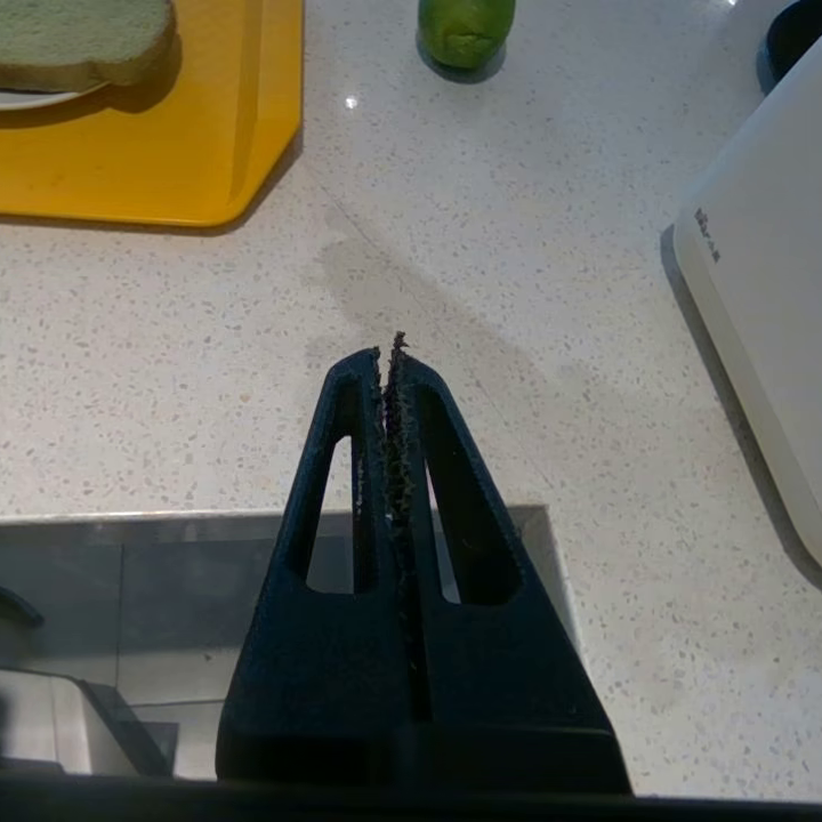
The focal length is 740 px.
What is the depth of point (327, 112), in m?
0.471
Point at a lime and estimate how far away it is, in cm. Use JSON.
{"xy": [457, 35], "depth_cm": 46.4}
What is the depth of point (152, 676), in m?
1.100
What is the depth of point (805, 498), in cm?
34.1
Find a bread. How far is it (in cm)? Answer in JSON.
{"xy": [56, 47], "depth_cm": 42.3}
